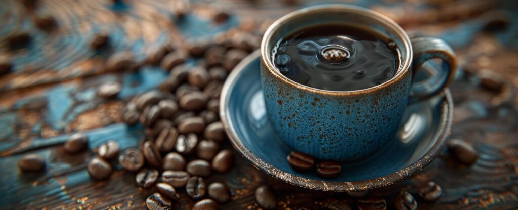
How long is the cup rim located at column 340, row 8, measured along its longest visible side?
About 7.9 centimetres
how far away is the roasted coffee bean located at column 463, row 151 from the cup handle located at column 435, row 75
About 5.2 centimetres
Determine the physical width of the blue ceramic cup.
About 7.9 centimetres
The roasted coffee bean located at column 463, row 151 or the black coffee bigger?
The black coffee
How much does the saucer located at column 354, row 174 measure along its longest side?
About 11.9 centimetres
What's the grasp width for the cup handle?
About 2.4 centimetres
